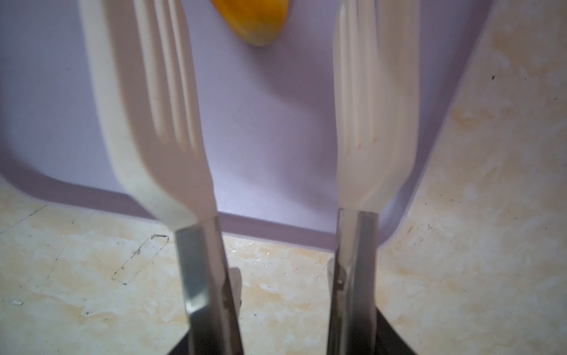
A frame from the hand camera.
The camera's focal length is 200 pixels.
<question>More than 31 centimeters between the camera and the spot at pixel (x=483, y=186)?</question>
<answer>No.</answer>
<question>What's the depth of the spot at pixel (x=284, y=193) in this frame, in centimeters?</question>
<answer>14.5 centimeters.</answer>
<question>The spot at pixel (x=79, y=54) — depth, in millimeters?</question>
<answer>110 millimeters.</answer>
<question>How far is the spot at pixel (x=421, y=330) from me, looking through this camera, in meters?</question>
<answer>0.207 meters.</answer>
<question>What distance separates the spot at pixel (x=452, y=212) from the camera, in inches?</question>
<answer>6.7 inches.</answer>
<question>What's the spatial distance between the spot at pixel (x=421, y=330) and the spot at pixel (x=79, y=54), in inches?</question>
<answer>13.7 inches.</answer>
